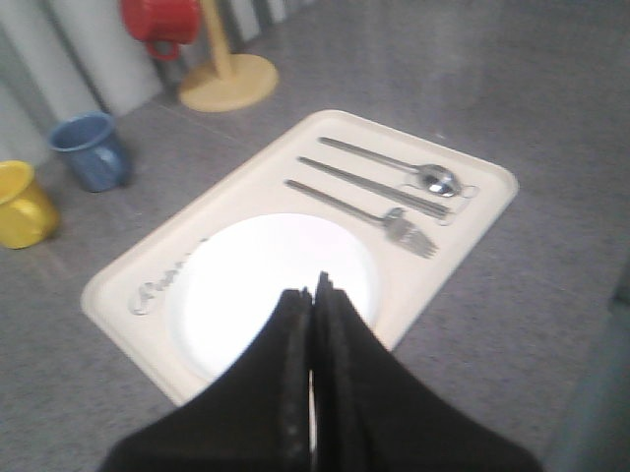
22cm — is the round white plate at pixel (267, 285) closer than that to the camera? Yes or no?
No
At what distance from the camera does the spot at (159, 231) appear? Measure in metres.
About 0.497m
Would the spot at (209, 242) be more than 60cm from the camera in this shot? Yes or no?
No
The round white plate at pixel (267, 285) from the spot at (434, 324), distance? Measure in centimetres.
About 14.9cm
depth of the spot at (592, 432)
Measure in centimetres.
About 32.4cm
